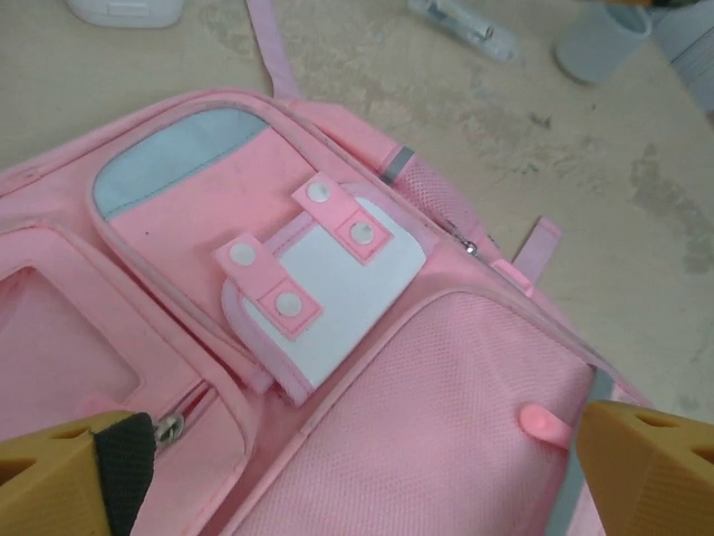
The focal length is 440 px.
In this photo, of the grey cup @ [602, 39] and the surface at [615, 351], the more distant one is the grey cup @ [602, 39].
